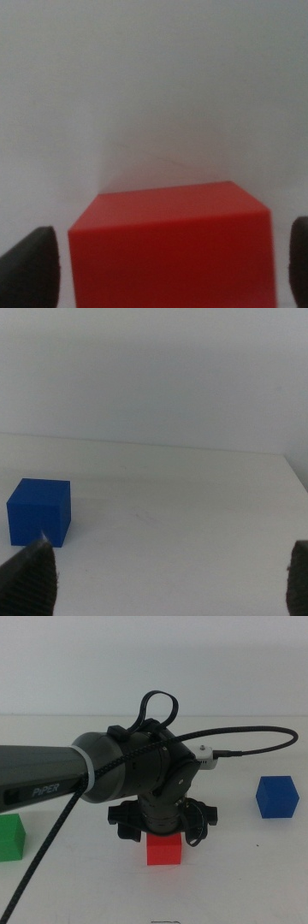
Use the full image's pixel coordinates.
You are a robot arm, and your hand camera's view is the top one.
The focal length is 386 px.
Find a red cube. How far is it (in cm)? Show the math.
Position in the image: (169, 252)
Edges: (70, 245), (271, 245)
Size in the image = 271 − 70 = 201 px
True size ≈ 5.6 cm
Distance from the camera = focal length × true size ÷ size in the image = 386 × 5.6 ÷ 201 = 10.8 cm
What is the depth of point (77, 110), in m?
0.146
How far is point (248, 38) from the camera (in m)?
0.146
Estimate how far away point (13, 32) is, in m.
0.144
